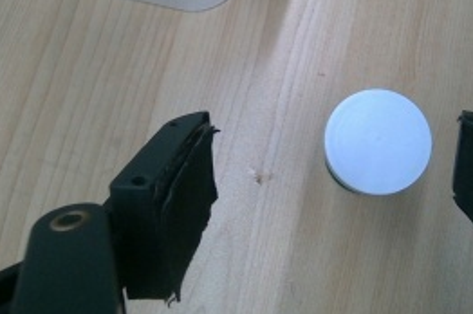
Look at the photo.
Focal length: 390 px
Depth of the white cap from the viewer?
14.7 cm
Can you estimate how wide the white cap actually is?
4.0 cm
